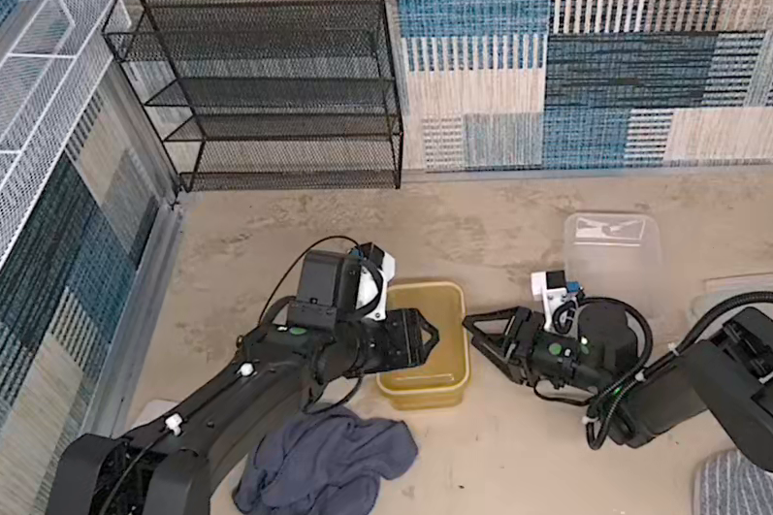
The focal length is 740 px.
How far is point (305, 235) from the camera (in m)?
1.162
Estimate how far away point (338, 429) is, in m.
0.884
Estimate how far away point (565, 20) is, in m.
1.054
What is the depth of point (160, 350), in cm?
103.3
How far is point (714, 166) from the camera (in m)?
1.270
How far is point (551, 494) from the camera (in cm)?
89.0
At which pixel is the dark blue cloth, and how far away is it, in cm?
(312, 471), 86.5 cm
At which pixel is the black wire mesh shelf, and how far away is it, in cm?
(249, 78), 111.4 cm
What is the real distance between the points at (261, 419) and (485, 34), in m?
0.685
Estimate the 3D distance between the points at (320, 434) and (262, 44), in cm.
56.9
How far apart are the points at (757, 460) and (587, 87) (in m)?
0.685
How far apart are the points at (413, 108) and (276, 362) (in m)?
0.632
